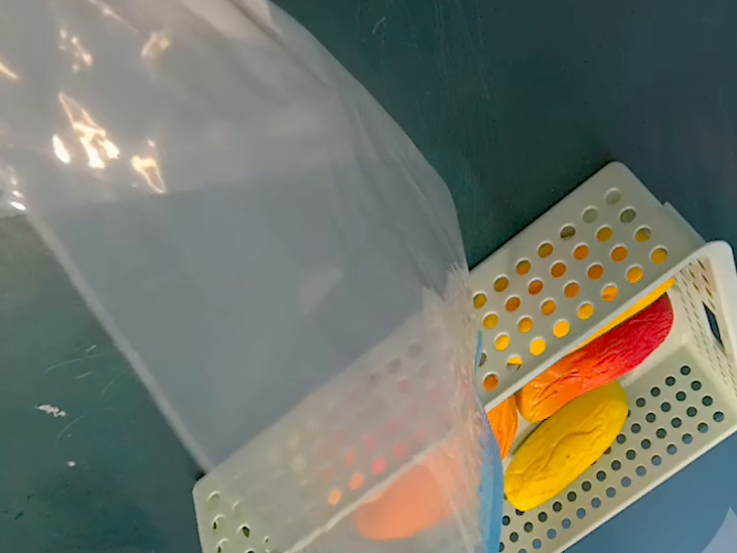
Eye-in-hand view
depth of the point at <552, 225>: 13.6 inches
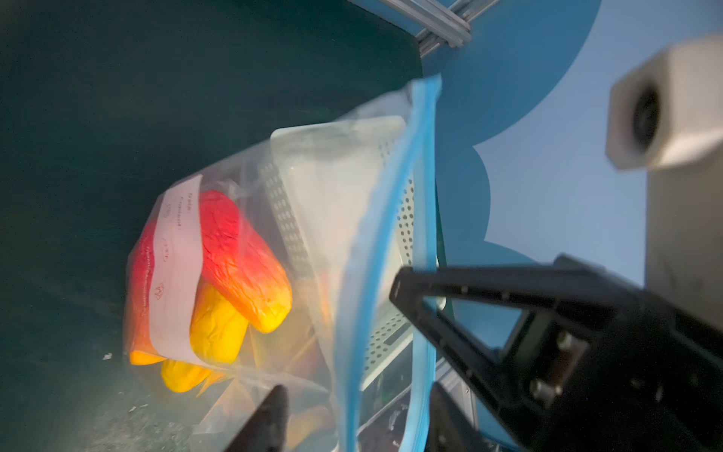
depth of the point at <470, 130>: 21.7 inches
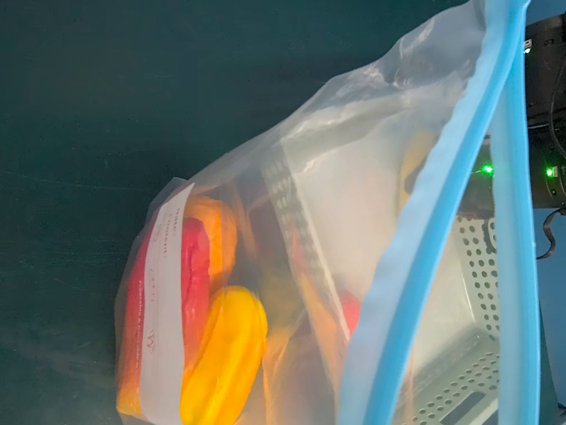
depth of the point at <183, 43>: 14.4 inches
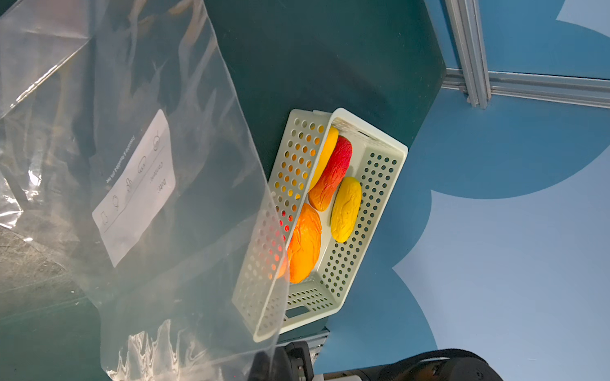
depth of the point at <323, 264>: 23.3 inches
